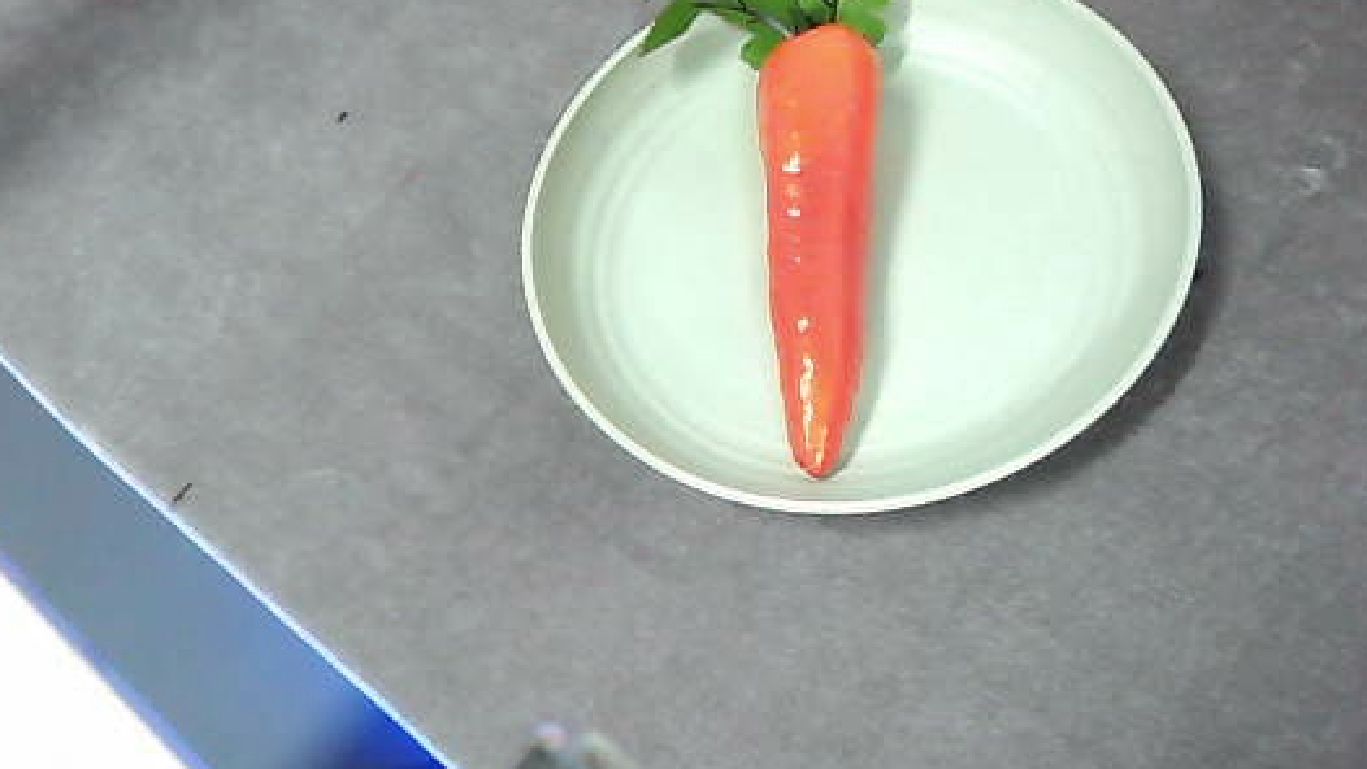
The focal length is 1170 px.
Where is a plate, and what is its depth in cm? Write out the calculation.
Location: (1038, 201)
Endpoints: (542, 341), (1191, 146)
Size in the image = sqrt((1191 - 542)^2 + (341 - 146)^2) = 678 px
Real size: about 19.7 cm
Depth = focal length * real size / size in the image = 1170 * 19.7 / 678 = 34.0 cm
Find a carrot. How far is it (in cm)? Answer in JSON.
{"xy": [806, 14], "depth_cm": 37.9}
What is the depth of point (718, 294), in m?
0.38
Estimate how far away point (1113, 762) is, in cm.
31.0
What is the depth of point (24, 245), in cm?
45.8
